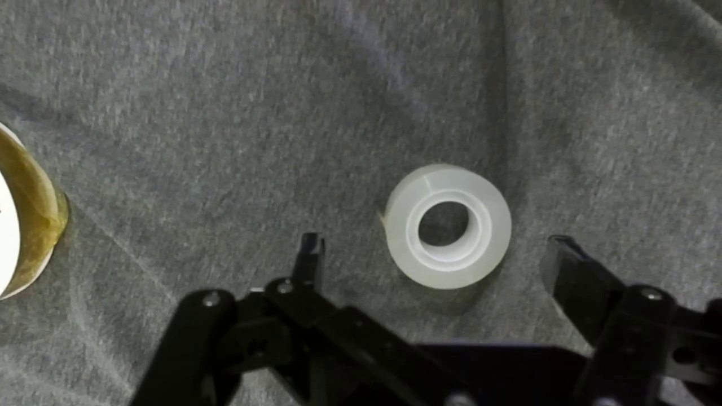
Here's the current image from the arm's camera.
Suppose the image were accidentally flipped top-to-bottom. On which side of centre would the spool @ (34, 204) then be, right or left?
Left.

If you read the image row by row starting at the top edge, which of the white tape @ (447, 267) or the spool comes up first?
The spool.

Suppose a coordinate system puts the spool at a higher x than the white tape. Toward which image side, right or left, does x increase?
Left.

